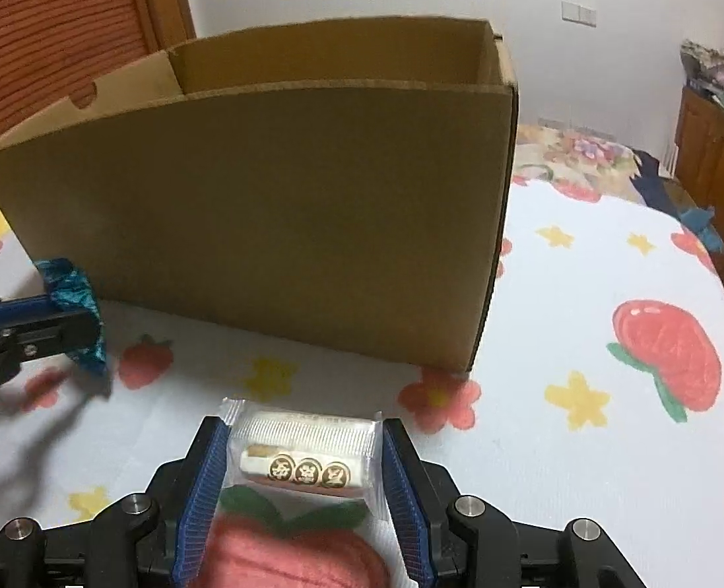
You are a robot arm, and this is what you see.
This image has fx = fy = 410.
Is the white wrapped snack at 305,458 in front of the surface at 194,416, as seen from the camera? yes
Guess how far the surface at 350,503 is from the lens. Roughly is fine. 14 cm
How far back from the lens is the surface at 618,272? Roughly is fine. 22 cm
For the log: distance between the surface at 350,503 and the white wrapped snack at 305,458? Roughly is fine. 5 cm
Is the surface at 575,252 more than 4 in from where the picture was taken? yes
